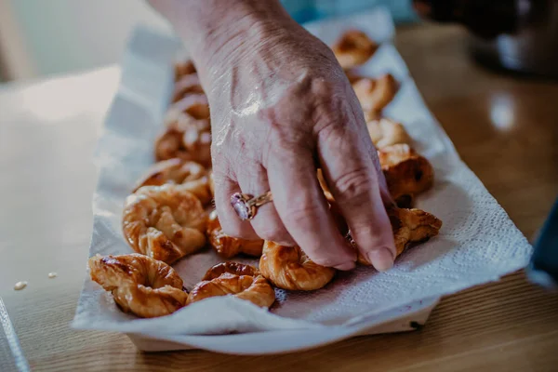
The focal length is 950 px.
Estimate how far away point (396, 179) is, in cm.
61.2
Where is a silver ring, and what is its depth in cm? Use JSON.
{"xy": [248, 204], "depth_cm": 53.5}
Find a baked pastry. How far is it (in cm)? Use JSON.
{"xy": [139, 284], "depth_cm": 53.5}
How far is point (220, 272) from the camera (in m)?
0.560
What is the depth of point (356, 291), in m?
0.529
